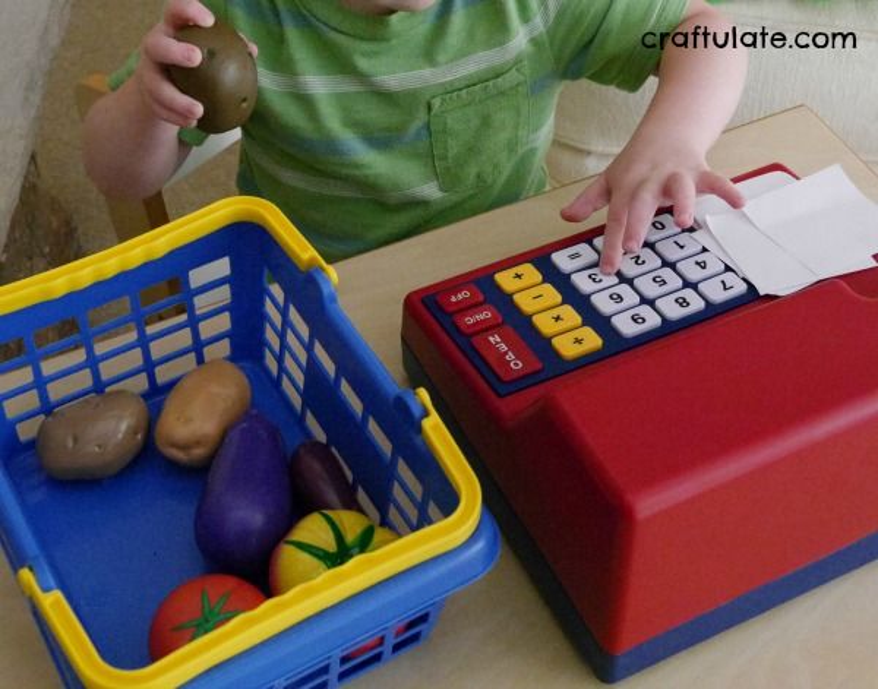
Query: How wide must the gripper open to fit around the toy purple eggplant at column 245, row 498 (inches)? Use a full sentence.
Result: To fit around the toy purple eggplant at column 245, row 498, the fingers should spread 2.0 inches.
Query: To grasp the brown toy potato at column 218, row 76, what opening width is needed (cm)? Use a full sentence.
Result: The width across the brown toy potato at column 218, row 76 works out to 5.1 centimeters.
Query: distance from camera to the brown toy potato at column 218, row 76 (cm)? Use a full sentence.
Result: Along the camera's viewing axis, the brown toy potato at column 218, row 76 is 108.2 centimeters out.
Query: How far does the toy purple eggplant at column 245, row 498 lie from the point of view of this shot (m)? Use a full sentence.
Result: The toy purple eggplant at column 245, row 498 appears at a camera distance of 1.004 meters.
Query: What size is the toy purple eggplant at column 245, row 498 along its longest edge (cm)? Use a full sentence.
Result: The longest visible dimension of the toy purple eggplant at column 245, row 498 is 9.2 centimeters.
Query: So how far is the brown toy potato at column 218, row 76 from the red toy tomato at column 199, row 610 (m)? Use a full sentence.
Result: The distance of the brown toy potato at column 218, row 76 from the red toy tomato at column 199, row 610 is about 0.341 meters.
